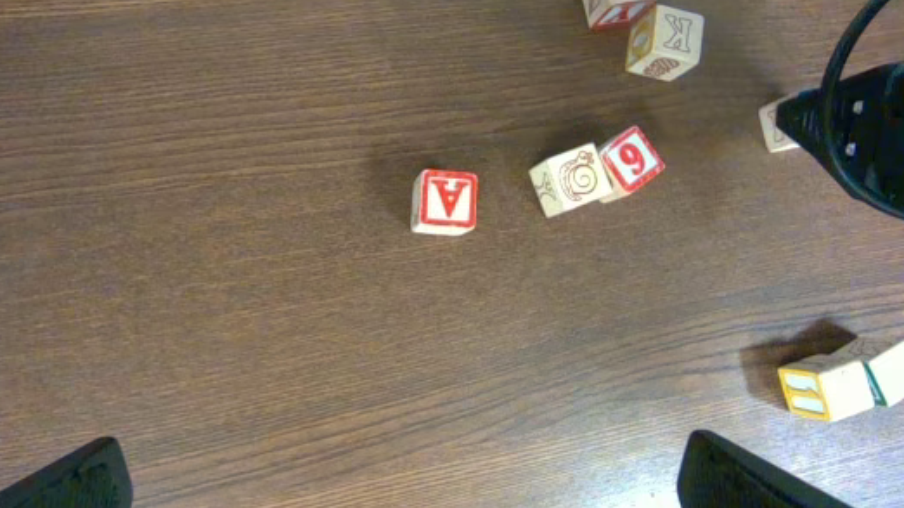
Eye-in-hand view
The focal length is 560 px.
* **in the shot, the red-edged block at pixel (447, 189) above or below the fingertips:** Above
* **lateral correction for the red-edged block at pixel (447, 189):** Right
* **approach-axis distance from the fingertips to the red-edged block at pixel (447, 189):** 212 millimetres
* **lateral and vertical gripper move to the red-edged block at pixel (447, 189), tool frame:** Right: 21 millimetres / down: 22 millimetres
